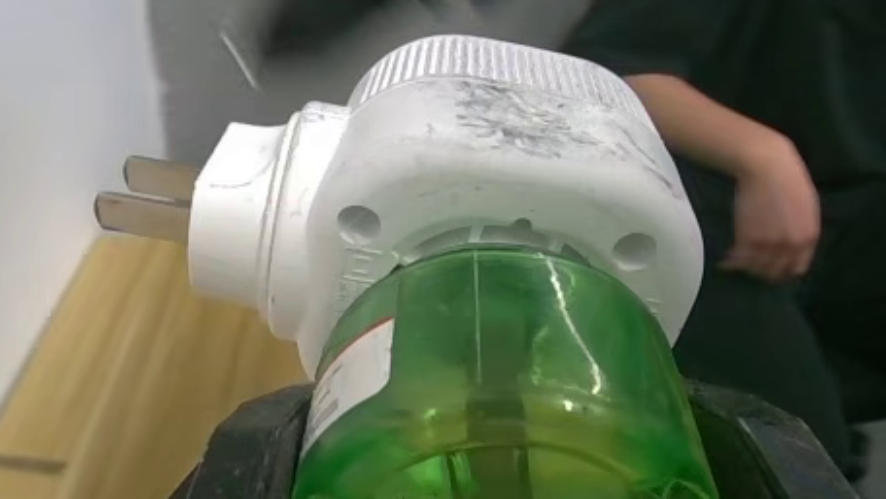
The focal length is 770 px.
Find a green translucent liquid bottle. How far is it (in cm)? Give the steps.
Pixel: (508, 498)
Edge pixels: (302, 455), (702, 455)
Apparent size = 702 - 302 = 400 px
Actual size ≈ 3.6 cm
Depth = focal length * actual size / apparent size = 770 * 3.6 / 400 = 6.9 cm
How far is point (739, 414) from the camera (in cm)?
7.7
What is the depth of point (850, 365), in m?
0.867
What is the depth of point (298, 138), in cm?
9.7
